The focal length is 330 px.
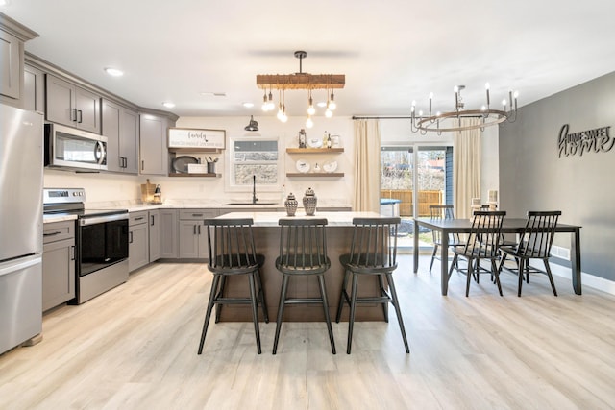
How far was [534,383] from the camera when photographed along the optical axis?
6.42ft

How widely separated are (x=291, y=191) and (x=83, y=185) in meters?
3.00

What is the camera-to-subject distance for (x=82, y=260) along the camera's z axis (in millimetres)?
3332

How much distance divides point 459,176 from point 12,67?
19.0 ft

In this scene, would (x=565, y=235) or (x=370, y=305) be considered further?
(x=565, y=235)

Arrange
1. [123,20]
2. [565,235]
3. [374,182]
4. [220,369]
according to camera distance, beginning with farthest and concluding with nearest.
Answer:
[374,182]
[565,235]
[123,20]
[220,369]

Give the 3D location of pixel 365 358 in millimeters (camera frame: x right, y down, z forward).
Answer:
(399, 1054, 2252)

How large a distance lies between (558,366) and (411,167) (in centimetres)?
412

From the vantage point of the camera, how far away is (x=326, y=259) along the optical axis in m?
2.44

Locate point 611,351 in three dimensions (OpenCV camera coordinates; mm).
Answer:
(2169, 1049, 2342)

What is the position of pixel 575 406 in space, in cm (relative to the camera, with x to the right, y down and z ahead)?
(143, 108, 175)

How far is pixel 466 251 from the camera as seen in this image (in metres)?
3.82

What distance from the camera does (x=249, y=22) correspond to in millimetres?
2557

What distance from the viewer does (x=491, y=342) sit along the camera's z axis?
249cm

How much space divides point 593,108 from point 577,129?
0.30 metres

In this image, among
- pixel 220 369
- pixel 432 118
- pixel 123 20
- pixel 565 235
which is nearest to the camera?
pixel 220 369

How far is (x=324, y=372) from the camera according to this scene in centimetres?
209

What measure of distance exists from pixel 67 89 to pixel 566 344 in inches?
206

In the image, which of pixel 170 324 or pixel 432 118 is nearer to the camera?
pixel 170 324

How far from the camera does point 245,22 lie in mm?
2559

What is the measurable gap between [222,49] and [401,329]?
2.84 metres

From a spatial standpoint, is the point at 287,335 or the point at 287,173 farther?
the point at 287,173

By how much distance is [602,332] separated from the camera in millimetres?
2654
